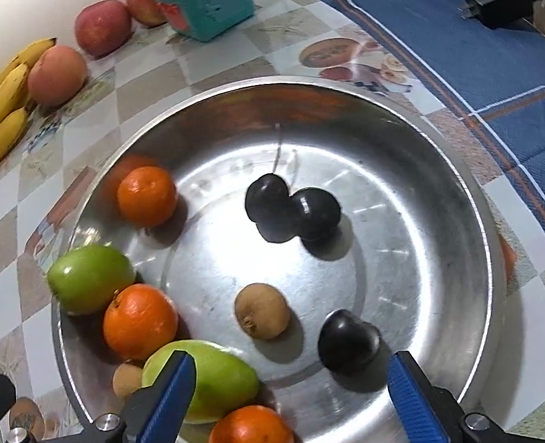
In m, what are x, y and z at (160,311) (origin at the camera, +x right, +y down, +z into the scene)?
(-0.054, 0.041, 0.148)

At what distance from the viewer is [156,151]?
0.20 m

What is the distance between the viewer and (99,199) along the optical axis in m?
0.19

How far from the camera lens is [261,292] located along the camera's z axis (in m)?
0.14

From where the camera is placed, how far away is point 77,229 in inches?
6.98

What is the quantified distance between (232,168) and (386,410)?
0.16m

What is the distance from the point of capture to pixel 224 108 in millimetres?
198

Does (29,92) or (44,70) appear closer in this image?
(44,70)

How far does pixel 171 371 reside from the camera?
92mm

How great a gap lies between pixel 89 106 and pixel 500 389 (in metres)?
0.39

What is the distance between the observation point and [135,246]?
19.6 centimetres

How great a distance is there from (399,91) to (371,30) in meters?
0.09

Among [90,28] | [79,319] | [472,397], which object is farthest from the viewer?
[90,28]

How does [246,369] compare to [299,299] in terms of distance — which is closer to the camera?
[246,369]

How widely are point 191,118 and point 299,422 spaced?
0.600 feet

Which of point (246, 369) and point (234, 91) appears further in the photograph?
point (234, 91)

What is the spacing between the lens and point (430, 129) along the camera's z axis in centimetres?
15.2

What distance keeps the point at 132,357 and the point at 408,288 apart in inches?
5.52

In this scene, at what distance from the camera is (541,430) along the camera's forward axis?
10.0 centimetres

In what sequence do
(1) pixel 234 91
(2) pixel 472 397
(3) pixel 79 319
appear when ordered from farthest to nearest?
(1) pixel 234 91, (3) pixel 79 319, (2) pixel 472 397

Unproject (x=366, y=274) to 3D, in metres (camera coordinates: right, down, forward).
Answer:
(0.047, 0.026, 0.160)

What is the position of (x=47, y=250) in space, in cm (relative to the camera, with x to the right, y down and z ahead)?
(-17.8, 1.6, 21.8)

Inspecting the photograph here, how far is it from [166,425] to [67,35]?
1.615 feet
